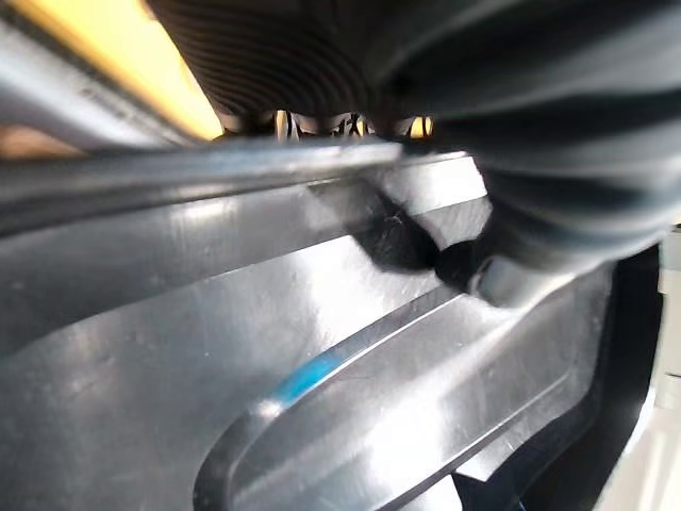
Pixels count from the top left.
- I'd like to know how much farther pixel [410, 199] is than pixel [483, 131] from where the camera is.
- 41 mm
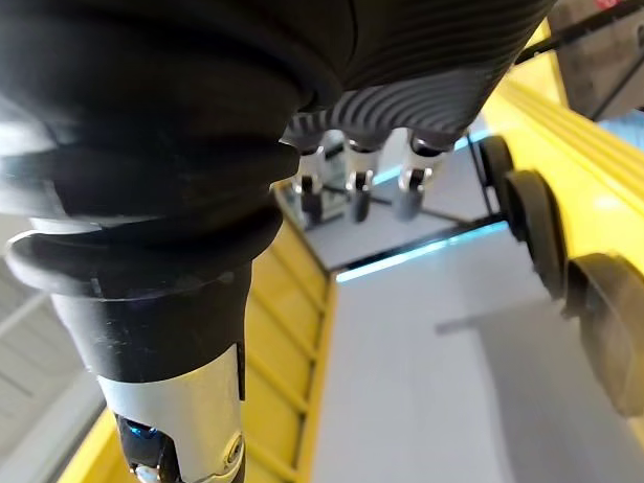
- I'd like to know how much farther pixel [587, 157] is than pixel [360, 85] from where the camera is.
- 265 mm
